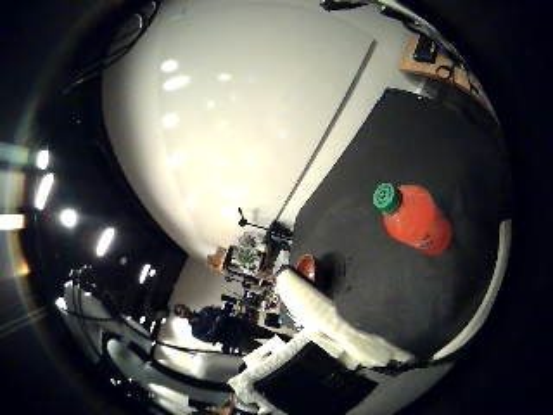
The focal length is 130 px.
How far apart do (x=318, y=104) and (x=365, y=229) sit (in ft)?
2.148

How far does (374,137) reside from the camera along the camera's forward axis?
0.462 metres

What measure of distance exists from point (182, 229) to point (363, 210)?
323.4 centimetres

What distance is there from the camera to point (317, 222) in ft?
2.561

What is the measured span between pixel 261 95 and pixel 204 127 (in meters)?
0.497

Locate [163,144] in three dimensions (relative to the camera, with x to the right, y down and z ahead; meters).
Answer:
(-1.132, -0.614, 1.013)

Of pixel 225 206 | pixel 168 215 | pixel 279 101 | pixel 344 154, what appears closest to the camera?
pixel 279 101

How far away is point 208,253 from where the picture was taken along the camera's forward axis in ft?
11.125

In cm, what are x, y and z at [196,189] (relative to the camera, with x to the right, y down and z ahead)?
(-91.2, -18.1, 139.6)

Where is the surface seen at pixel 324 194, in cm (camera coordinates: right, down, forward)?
(31.4, -6.7, 82.9)

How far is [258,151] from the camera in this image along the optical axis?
0.902 m

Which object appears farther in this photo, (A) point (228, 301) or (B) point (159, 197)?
(A) point (228, 301)

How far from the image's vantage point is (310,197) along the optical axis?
3.541ft

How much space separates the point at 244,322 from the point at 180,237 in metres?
2.952

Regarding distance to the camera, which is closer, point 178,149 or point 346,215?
point 346,215

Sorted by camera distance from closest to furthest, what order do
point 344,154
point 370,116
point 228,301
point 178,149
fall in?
point 370,116, point 344,154, point 178,149, point 228,301

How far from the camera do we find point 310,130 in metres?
0.714

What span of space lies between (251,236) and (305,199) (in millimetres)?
958

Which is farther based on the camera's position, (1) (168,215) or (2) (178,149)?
(1) (168,215)

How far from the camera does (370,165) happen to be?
45.3cm

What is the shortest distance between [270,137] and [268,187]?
436 mm

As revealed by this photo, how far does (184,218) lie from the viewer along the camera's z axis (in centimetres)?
211.0

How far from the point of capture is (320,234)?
2.223ft
